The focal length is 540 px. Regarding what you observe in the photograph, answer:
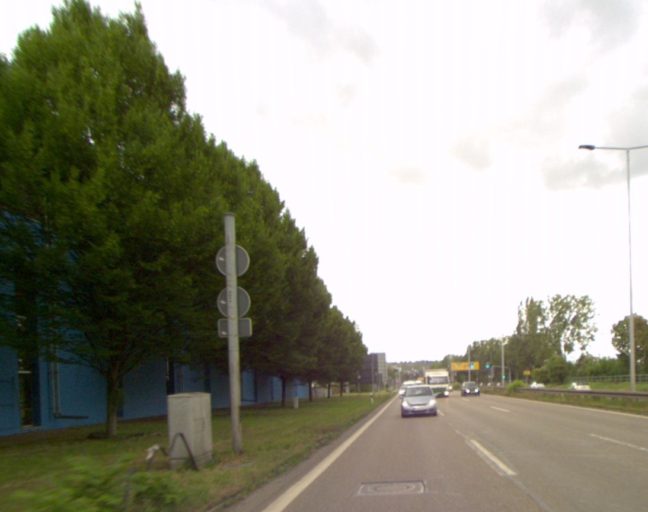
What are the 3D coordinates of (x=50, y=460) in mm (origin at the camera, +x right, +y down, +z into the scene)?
(-6744, 5126, 13860)

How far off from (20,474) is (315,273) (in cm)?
2077

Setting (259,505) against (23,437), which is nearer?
(259,505)

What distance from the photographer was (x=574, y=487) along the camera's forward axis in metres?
7.45

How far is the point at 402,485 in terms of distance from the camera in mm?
8686

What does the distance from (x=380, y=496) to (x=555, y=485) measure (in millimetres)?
2875

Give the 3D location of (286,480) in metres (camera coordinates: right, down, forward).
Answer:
(-0.72, 4.29, 9.99)

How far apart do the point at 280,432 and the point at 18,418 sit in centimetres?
1058

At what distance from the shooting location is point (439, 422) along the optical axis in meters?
22.3

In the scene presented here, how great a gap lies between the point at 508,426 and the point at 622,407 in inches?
263

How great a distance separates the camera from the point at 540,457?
10.8 metres

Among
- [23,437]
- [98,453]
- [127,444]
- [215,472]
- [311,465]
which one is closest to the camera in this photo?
[215,472]

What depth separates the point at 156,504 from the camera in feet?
20.9

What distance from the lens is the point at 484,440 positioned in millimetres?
14619

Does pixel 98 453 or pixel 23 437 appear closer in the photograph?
pixel 98 453

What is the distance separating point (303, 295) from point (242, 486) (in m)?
20.0

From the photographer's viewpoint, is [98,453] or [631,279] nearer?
[98,453]

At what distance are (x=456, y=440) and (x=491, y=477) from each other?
6.43 meters

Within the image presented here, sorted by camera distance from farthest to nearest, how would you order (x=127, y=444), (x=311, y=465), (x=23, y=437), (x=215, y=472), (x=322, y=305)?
(x=322, y=305) > (x=23, y=437) > (x=127, y=444) > (x=311, y=465) > (x=215, y=472)

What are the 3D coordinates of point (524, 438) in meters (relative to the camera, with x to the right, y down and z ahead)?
(5.90, 5.18, 14.38)

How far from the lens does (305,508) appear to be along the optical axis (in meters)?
7.24

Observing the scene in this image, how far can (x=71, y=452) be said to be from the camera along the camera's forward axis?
49.1ft

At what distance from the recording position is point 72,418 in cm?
2412
